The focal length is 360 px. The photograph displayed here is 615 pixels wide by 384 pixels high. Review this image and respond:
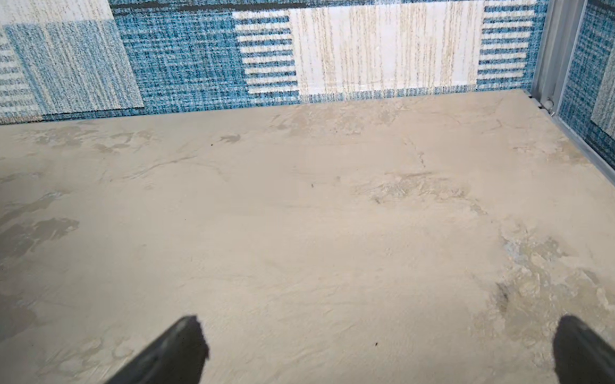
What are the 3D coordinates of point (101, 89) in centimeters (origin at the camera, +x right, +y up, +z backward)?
(-26.8, 13.3, -53.0)

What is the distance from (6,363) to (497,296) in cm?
30.2

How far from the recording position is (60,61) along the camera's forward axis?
51.3 cm

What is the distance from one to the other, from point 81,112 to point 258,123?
26.8 cm

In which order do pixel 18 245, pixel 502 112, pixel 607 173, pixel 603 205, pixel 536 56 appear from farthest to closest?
pixel 536 56 → pixel 502 112 → pixel 18 245 → pixel 607 173 → pixel 603 205

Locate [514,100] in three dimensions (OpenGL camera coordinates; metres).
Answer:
(0.266, 0.109, -0.413)

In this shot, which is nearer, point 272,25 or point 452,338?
point 452,338

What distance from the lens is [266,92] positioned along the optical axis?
512mm

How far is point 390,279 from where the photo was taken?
0.844ft

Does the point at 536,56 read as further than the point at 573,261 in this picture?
Yes

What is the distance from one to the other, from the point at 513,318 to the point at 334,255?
12.9cm

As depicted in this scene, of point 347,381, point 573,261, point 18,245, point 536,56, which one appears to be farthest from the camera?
point 536,56

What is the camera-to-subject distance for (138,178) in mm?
394

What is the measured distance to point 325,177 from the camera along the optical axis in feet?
1.153

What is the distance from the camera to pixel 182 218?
339 mm

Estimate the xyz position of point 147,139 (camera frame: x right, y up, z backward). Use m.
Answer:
(-0.175, 0.060, -0.448)

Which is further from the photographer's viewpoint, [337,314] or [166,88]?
[166,88]

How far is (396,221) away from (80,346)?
21.8 centimetres

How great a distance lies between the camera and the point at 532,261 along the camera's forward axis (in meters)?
0.244

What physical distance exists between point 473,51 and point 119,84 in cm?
48.1

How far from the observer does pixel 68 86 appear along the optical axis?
0.531 meters

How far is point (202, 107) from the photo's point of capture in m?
0.533

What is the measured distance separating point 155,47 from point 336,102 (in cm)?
24.1
